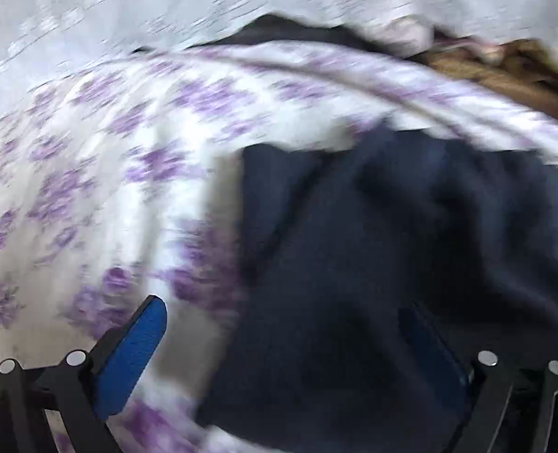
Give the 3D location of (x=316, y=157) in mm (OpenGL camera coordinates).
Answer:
(26, 47, -189)

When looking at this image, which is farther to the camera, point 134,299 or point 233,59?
point 233,59

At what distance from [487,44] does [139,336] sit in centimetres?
56.1

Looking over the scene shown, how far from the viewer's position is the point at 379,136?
188 millimetres

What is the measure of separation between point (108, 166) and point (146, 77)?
0.459 feet

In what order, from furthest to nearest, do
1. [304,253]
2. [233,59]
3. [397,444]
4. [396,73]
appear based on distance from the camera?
1. [233,59]
2. [396,73]
3. [304,253]
4. [397,444]

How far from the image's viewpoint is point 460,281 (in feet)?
0.418

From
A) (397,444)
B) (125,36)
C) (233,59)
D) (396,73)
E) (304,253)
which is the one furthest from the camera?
(125,36)

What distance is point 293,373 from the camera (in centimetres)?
10.5

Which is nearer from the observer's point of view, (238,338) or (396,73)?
(238,338)

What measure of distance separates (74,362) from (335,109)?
0.815 ft

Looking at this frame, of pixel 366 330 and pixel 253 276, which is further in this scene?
pixel 253 276

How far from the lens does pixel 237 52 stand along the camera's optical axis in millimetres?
292

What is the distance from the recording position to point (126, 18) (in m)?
0.320

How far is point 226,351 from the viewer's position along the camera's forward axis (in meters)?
0.111

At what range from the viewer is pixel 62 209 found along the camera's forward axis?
0.163m

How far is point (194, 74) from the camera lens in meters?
0.259

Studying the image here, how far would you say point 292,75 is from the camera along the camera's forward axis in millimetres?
268

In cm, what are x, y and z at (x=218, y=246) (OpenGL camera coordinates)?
(-3.2, -1.1, -15.1)

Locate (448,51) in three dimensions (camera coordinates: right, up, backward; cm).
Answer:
(27.8, 28.6, -33.9)

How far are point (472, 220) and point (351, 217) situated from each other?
0.080 m

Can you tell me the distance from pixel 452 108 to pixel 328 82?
0.127 meters

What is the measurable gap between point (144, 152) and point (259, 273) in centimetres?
13.1
